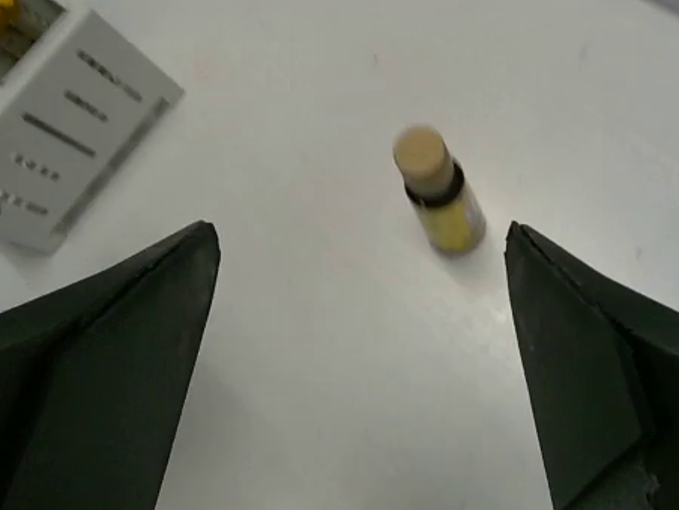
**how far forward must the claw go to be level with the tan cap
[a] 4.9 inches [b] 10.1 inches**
[a]

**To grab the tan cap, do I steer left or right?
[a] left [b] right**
[b]

